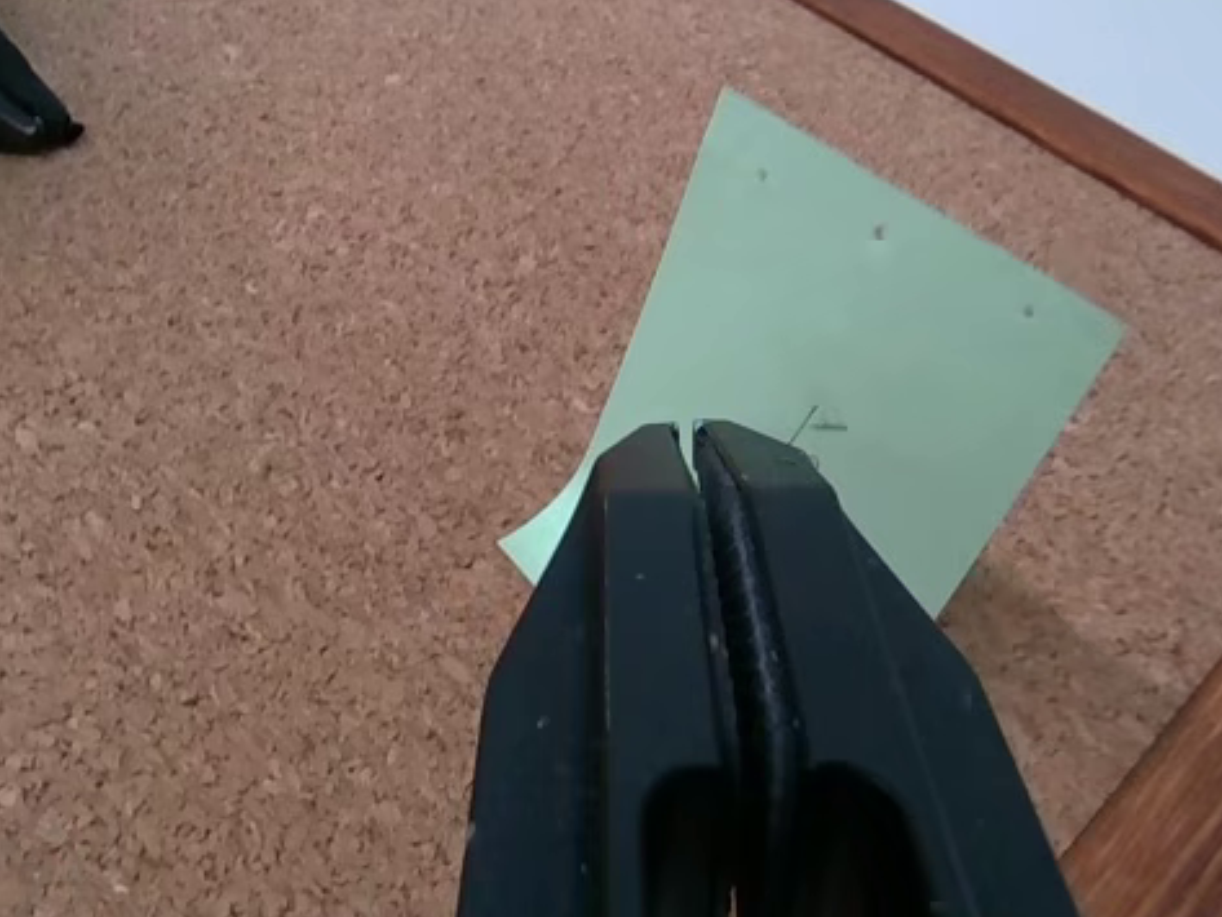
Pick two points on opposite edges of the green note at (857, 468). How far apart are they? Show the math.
True size ≈ 4.5 cm
Opposite edges: (634, 337), (986, 544)
Size in pixels = √((986 − 634)² + (544 − 337)²) = 408 px
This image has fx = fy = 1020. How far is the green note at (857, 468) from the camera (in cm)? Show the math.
Distance from the camera = focal length × true size ÷ size in pixels = 1020 × 4.5 ÷ 408 = 11.2 cm
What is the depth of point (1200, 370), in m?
0.173
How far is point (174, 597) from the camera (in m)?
0.133
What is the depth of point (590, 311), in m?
0.173
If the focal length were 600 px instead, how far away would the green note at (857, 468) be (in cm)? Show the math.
Distance from the camera = focal length × true size ÷ size in pixels = 600 × 4.5 ÷ 408 = 6.6 cm
